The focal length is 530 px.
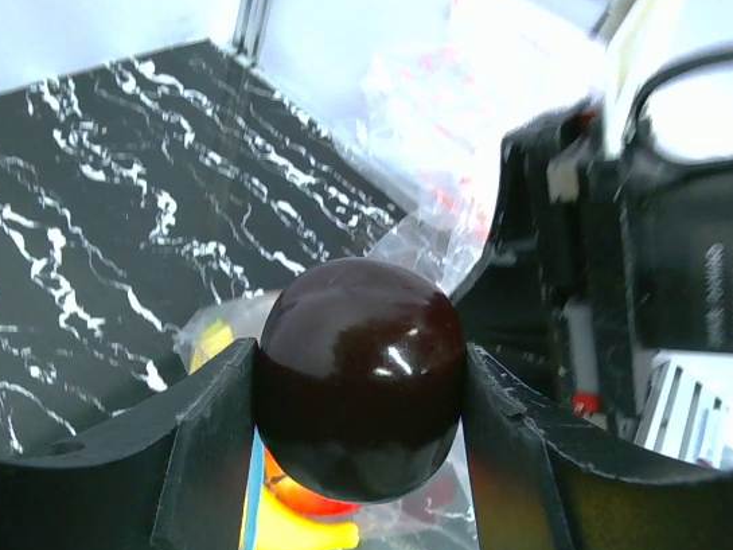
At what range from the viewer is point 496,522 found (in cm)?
5.9

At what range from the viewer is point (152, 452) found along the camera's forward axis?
0.072 m

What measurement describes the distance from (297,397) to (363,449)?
0.019 metres

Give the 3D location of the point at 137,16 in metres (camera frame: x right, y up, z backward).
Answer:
(-0.267, 0.301, -0.619)

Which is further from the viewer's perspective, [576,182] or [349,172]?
[349,172]

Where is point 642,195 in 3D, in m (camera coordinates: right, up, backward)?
(0.076, 0.022, -0.145)

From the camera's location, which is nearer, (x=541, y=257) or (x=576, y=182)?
(x=576, y=182)

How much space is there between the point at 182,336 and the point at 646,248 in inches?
15.23

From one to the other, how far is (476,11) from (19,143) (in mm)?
480

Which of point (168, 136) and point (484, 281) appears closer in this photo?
point (484, 281)

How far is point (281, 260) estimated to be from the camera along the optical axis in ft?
1.758

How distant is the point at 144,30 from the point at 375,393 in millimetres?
671

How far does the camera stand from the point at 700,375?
0.653 meters

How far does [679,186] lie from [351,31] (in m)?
0.613

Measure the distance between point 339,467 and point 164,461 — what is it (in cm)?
5.9

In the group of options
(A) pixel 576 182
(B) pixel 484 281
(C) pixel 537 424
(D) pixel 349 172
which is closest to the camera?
(C) pixel 537 424

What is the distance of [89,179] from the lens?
1.682ft

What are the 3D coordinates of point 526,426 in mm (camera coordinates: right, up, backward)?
(27, -26, -87)

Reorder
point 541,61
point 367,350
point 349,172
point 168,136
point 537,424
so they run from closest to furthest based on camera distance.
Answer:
point 537,424 < point 367,350 < point 541,61 < point 168,136 < point 349,172

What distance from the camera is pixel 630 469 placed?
0.219ft

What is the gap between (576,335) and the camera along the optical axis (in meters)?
0.156

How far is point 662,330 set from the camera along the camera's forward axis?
14.8 cm

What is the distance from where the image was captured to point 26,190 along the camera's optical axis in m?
0.480
